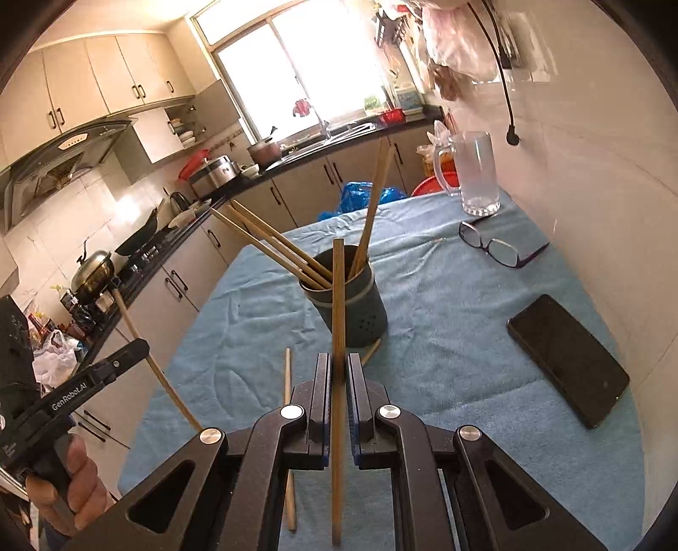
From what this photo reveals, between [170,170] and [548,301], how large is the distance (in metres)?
2.378

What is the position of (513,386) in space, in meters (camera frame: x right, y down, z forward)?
(0.175, 0.091, 0.198)

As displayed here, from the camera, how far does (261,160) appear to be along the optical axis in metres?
1.676

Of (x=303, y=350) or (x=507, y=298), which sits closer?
(x=507, y=298)

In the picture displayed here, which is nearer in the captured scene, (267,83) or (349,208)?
(349,208)

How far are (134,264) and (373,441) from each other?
144.5 centimetres

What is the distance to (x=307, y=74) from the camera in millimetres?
1445

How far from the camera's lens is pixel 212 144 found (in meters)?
1.776

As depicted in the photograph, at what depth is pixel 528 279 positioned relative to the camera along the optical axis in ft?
0.908

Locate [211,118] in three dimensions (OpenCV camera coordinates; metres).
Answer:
(-1.018, -1.440, 1.623)

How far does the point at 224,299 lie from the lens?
54.4cm

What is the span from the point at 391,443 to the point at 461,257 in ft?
1.175

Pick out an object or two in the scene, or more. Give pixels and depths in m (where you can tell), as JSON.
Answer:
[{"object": "black phone", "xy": [568, 361]}, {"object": "holder", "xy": [359, 314], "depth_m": 0.281}, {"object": "glass mug", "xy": [477, 173]}, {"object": "upright chopstick", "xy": [337, 297], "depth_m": 0.123}]

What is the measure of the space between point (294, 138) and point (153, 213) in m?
1.313

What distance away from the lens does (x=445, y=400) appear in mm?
222

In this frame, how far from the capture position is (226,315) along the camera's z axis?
485 millimetres

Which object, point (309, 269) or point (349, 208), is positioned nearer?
point (309, 269)

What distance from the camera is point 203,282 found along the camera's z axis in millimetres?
1286
